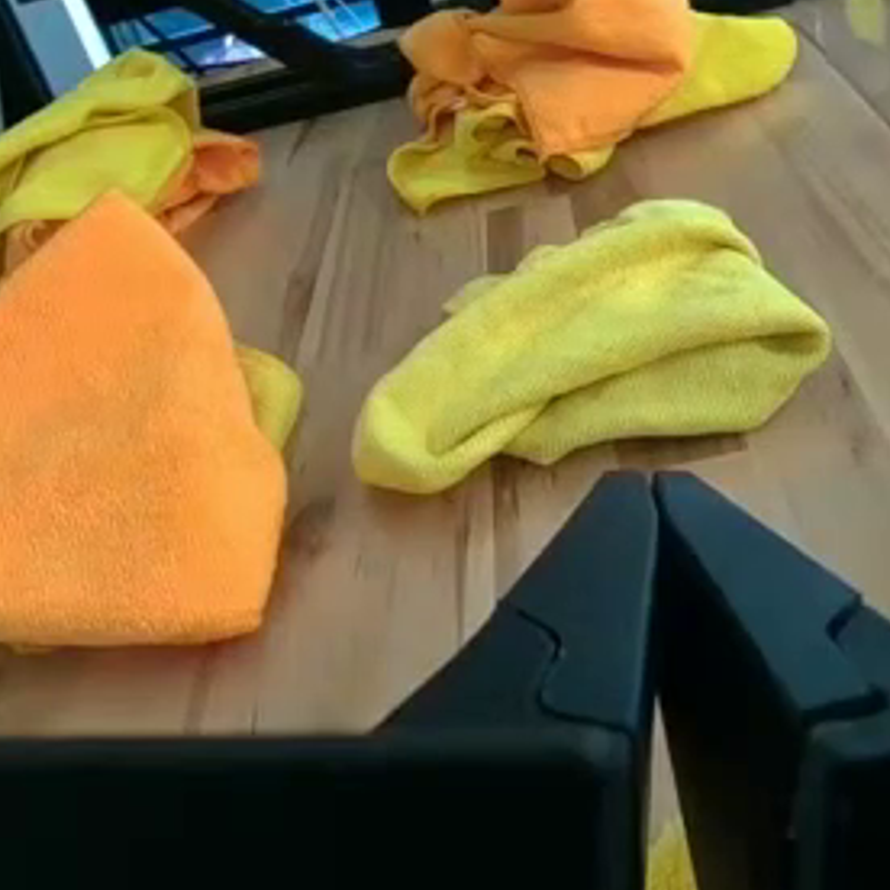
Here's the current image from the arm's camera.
In the image, the orange towel at pixel column 49, row 475 is, relative to the bright yellow fluffy microfiber towel at pixel column 640, row 336, on the left.
Sliding the orange towel at pixel column 49, row 475 over to the bright yellow fluffy microfiber towel at pixel column 640, row 336 would move it in the image in this vertical direction: up.
